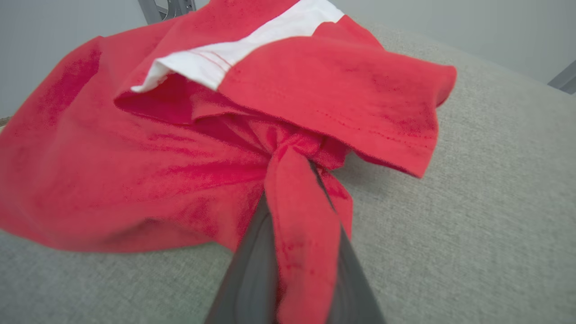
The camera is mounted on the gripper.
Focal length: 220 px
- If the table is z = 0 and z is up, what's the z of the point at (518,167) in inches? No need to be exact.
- approximately 0 in
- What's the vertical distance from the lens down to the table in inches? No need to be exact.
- approximately 4 in
